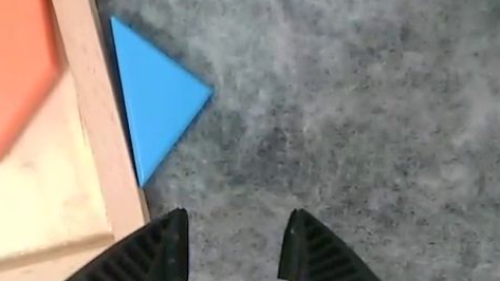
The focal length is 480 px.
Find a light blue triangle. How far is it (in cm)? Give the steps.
Pixel: (165, 96)
Opposite edges: (125, 101), (207, 87)
Apparent size = √((207 − 125)² + (101 − 87)²) = 83 px
Actual size ≈ 2.4 cm
Depth = focal length × actual size ÷ apparent size = 480 × 2.4 ÷ 83 = 13.9 cm
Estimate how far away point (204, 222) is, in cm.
14.9
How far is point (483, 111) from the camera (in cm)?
14.8
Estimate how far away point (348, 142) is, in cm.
14.7
